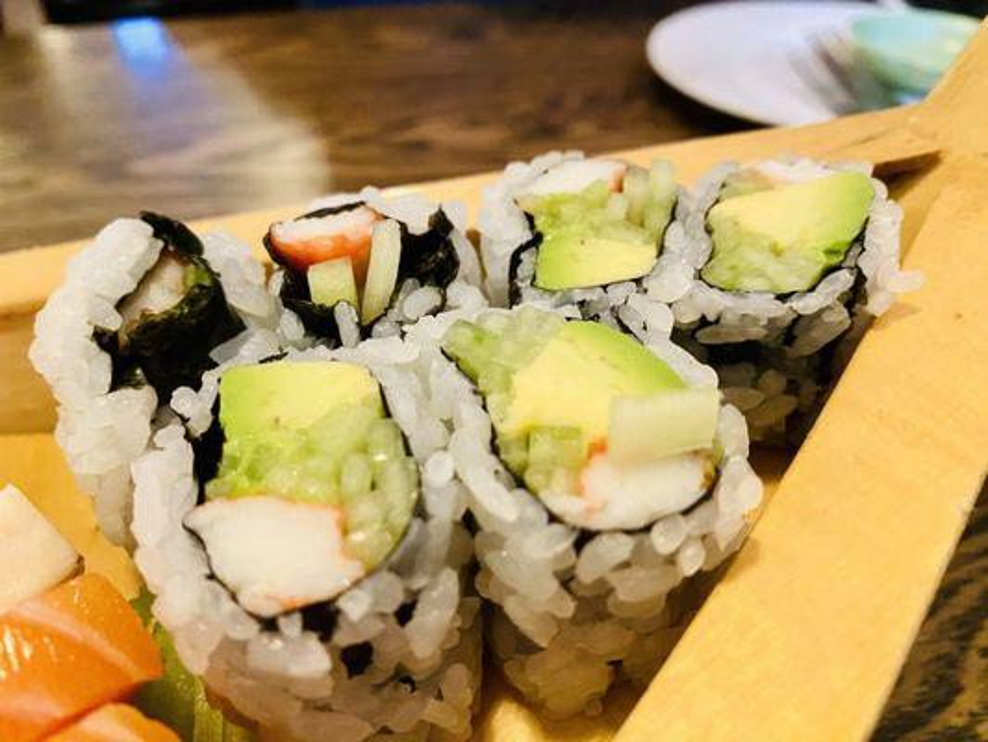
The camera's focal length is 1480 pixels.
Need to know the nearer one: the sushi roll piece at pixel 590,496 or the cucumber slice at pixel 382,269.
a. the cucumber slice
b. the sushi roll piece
b. the sushi roll piece
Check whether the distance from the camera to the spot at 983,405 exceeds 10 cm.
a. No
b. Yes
b. Yes
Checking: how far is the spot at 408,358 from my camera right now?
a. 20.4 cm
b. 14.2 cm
a. 20.4 cm
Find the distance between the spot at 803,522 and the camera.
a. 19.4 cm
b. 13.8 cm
a. 19.4 cm
